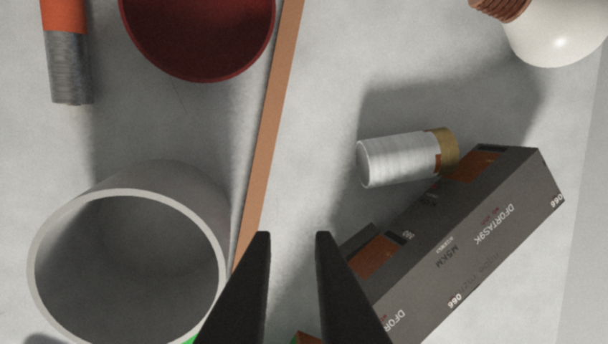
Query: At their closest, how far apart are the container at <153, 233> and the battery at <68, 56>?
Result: About 42 mm.
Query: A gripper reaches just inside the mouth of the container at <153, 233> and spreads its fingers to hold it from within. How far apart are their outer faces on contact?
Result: About 86 mm.
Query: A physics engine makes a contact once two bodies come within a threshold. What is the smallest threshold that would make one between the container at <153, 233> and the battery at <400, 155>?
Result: About 94 mm.
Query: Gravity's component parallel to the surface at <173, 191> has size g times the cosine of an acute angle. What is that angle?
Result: About 0 degrees.
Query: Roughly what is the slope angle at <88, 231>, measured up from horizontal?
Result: About 88 degrees.
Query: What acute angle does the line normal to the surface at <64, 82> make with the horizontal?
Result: About 82 degrees.
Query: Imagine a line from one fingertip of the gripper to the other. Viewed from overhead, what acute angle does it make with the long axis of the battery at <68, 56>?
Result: About 88 degrees.
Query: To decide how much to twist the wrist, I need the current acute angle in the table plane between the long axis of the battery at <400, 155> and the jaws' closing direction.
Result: About 8 degrees.
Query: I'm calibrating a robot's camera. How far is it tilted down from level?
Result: About 73 degrees.
